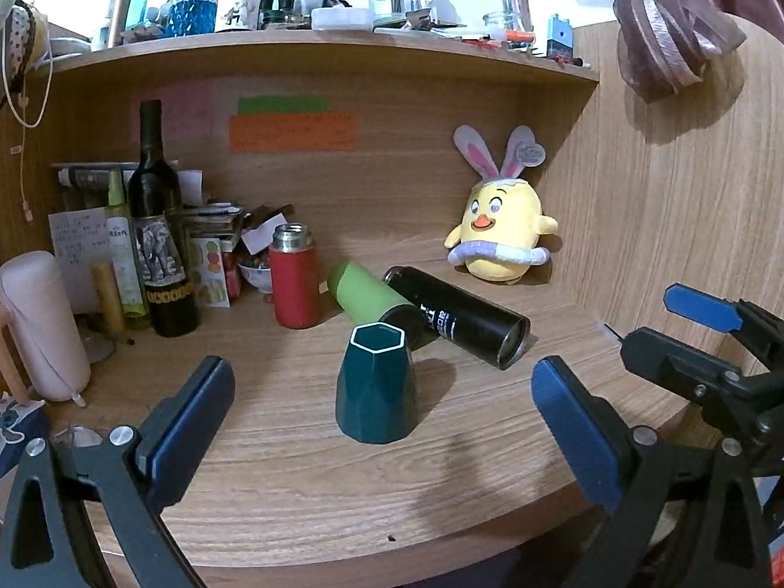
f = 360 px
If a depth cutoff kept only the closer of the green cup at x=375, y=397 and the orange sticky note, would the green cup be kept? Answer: Yes.
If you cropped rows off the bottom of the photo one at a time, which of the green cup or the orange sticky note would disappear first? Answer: The green cup.
